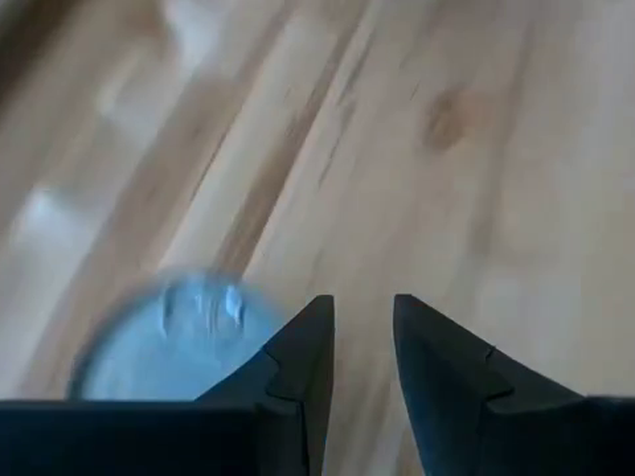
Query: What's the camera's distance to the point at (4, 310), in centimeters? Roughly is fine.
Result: 22 centimeters
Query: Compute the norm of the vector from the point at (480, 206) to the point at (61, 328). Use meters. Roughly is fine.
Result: 0.21 meters
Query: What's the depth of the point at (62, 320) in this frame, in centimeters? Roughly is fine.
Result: 21 centimeters
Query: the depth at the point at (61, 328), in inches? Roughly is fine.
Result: 8 inches
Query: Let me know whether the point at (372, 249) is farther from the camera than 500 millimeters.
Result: no
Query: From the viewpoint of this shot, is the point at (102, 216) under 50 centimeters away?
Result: yes
